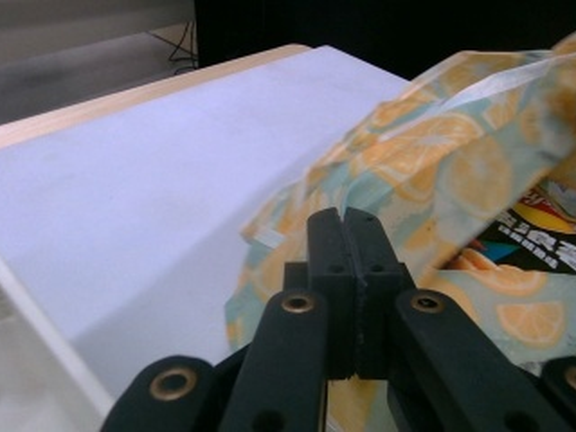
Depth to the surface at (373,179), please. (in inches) 6.4 inches
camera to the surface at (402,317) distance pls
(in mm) 68 millimetres
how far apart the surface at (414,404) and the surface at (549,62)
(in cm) 21.6 centimetres
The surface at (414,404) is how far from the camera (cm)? 6.9 centimetres
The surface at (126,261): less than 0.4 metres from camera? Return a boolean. true
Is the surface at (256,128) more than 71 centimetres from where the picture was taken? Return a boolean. false
